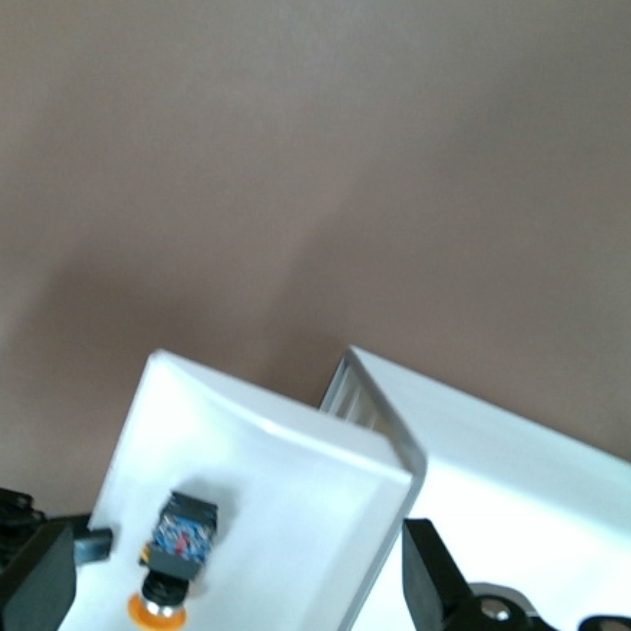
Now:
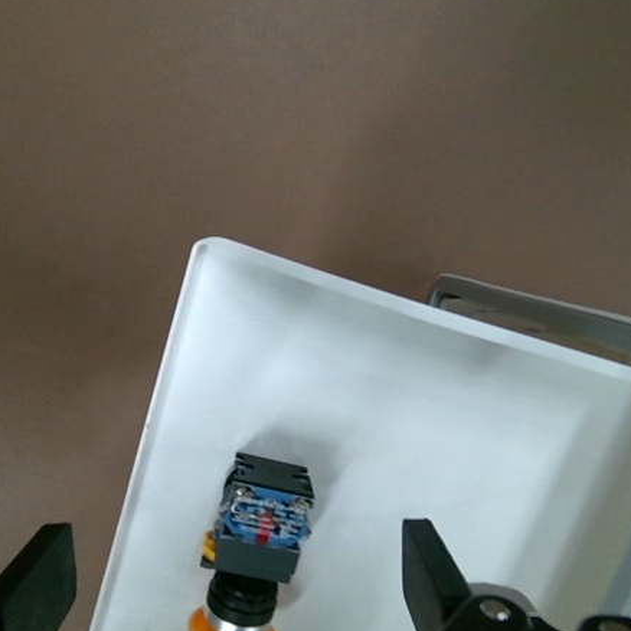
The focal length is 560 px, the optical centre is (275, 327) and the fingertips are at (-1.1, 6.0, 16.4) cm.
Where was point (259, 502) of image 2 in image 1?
[178, 527]
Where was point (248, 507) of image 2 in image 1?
[171, 530]
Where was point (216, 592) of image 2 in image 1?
[147, 583]
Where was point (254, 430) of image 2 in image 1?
[184, 476]
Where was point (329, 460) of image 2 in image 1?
[233, 501]
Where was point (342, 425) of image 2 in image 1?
[243, 479]
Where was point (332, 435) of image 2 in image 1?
[236, 485]
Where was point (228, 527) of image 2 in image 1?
[157, 541]
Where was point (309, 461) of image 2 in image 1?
[219, 501]
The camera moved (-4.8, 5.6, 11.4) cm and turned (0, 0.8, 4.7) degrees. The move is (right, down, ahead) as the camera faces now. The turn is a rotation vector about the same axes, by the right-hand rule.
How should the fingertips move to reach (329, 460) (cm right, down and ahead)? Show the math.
Same point in image 1: (233, 501)
Lens distortion: small
Corrected for the turn = (233, 501) rotated by (0, -0.8, -4.7) degrees = (240, 504)
Parallax in x = 240 - 329 = -89 px
Pixels from centre = 240 - 275 = -35 px
Depth = (focal length × move right - pixels from centre × move ahead) / parallax = (560 × (-4.8) - (-35) × 11.4) / (-89) = (-2688 - (-399)) / (-89) = -2289 / (-89) = 25.7 cm
Right of the camera = (x - centre x) × depth / focal length = (329 - 275) × 25.7 / 560 = 2.5 cm
Down from the camera = (y - centre y) × depth / focal length = (460 - 327) × 25.7 / 560 = 6.1 cm
From the fingertips = (right, down, depth) - fingertips = (2.5, 6.1, 25.7) - (-1.1, 6.0, 16.4) = (3.6, 0.1, 9.3) cm
Is that point where the fingertips would close? no
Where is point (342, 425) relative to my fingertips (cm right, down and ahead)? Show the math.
Same point in image 1: (243, 479)
Lens distortion: small
Corrected for the turn = (243, 479) rotated by (0, -0.8, -4.7) degrees = (248, 482)
Parallax in x = 248 - 342 = -94 px
Pixels from centre = 248 - 275 = -27 px
Depth = (focal length × move right - pixels from centre × move ahead) / parallax = (560 × (-4.8) - (-27) × 11.4) / (-94) = (-2688 - (-307.8)) / (-94) = -2380.2 / (-94) = 25.3 cm
Right of the camera = (x - centre x) × depth / focal length = (342 - 275) × 25.3 / 560 = 3.0 cm
Down from the camera = (y - centre y) × depth / focal length = (425 - 327) × 25.3 / 560 = 4.4 cm
From the fingertips = (right, down, depth) - fingertips = (3.0, 4.4, 25.3) - (-1.1, 6.0, 16.4) = (4.1, -1.6, 8.9) cm
Is that point where the fingertips would close? no
